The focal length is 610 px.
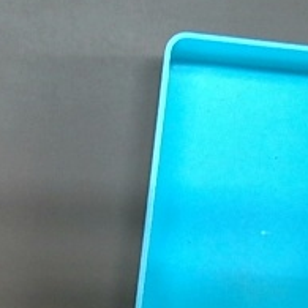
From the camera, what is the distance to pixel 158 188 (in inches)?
22.01

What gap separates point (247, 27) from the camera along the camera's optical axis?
1.823 ft

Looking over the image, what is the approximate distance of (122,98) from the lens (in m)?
0.55

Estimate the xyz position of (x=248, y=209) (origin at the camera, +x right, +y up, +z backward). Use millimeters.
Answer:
(85, -52, -568)

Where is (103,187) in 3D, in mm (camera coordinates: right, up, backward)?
(-47, -31, -555)

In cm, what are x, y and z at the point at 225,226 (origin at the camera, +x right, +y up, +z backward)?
(6.4, -6.8, -56.7)

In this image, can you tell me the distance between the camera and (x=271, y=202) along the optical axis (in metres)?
0.57

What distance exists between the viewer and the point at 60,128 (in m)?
0.55

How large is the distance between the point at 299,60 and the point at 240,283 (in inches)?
8.15

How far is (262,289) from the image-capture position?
1.885 ft

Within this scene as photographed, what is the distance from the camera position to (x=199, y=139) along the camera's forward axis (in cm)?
55.9

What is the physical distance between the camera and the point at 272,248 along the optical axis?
57.2cm

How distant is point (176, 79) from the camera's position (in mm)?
552
